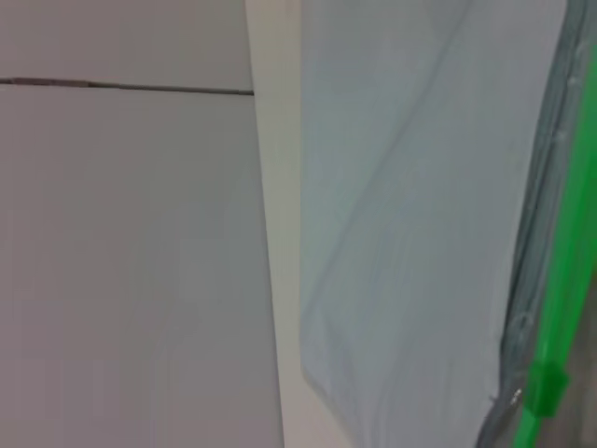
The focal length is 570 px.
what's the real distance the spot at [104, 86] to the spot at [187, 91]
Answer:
They're about 2.1 inches apart.
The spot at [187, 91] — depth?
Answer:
Depth: 15.5 inches.
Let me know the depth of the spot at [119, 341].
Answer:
I'd estimate 14.2 inches.
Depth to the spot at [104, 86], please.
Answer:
Roughly 14.7 inches.
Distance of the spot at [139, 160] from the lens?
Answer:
Maybe 14.9 inches.
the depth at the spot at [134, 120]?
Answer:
Close to 15.0 inches.
